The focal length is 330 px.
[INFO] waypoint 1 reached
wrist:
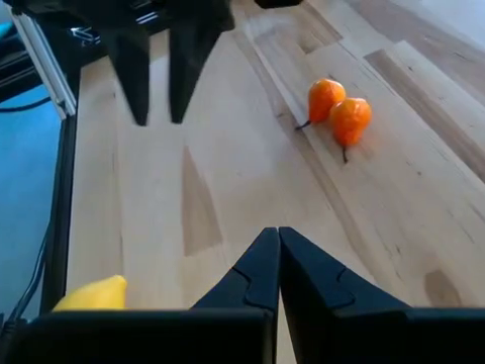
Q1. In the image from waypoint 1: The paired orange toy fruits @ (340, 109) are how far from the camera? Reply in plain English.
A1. Somewhere near 252 mm.

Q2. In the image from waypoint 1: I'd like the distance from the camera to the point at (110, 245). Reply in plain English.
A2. Somewhere near 274 mm.

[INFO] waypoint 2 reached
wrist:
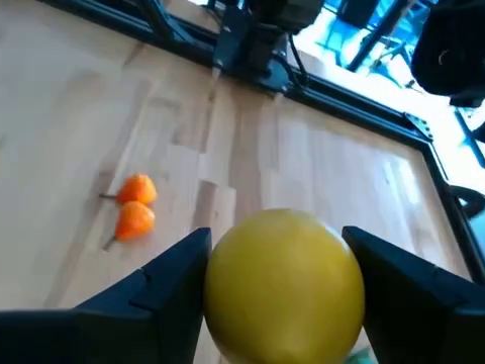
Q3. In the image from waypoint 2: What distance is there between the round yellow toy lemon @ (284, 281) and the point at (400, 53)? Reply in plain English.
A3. Somewhere around 3655 mm.

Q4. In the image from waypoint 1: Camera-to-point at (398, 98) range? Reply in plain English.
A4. Looks like 276 mm.

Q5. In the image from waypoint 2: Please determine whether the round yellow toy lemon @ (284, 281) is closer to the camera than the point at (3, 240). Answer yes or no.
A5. yes

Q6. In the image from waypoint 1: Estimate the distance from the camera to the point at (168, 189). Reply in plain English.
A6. 291 mm.

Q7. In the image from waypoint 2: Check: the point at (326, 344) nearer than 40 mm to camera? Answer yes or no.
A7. no

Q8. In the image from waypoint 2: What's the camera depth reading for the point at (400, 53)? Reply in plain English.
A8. Around 3134 mm.

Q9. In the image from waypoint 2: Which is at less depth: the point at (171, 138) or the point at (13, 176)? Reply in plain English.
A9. The point at (13, 176).

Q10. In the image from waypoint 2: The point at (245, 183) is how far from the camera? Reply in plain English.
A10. Its depth is about 400 mm.

